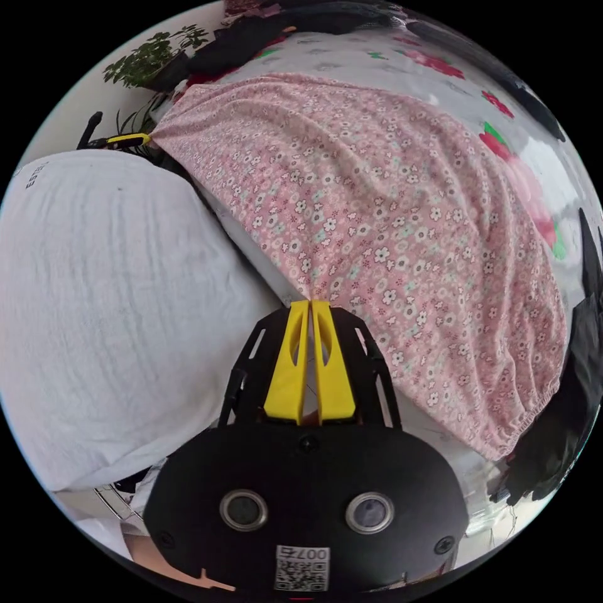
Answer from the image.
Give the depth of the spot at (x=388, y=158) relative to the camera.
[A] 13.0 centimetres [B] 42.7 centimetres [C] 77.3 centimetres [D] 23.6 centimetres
A
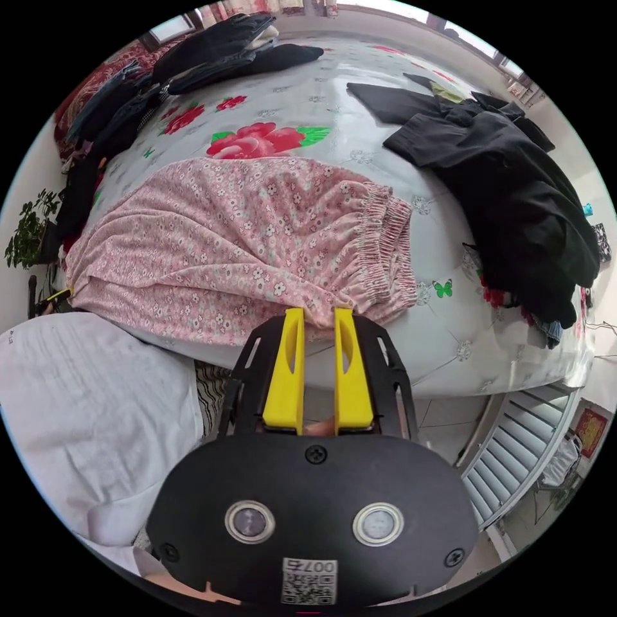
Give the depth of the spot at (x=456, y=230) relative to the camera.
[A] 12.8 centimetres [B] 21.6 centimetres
B
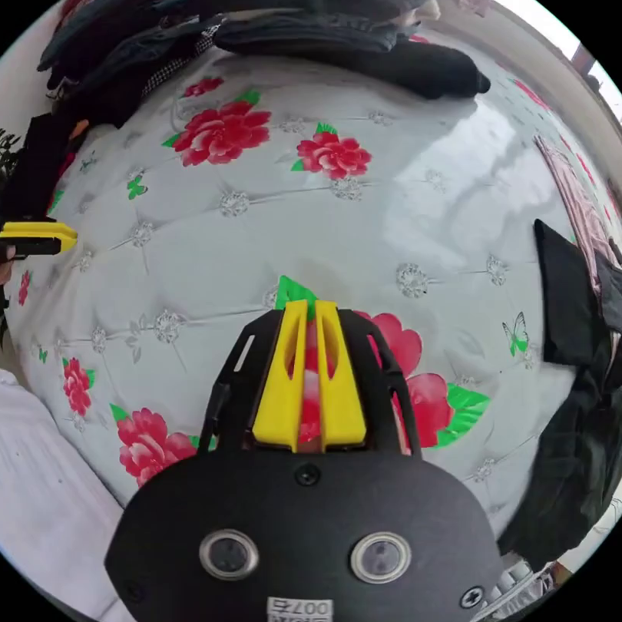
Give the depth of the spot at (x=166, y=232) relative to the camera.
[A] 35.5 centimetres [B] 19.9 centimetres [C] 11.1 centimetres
B
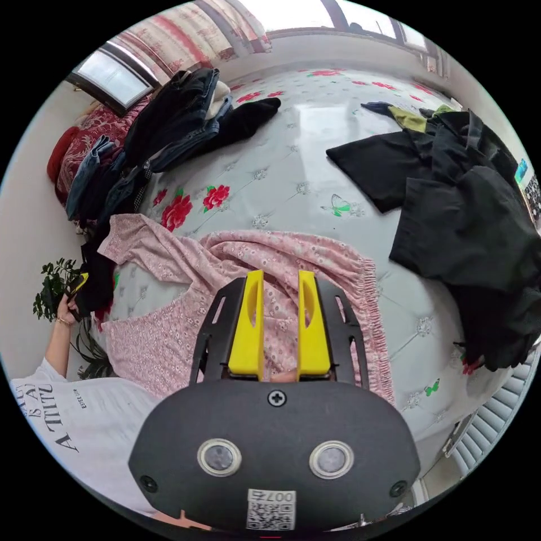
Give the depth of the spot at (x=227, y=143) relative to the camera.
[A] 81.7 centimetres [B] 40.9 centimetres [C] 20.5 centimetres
B
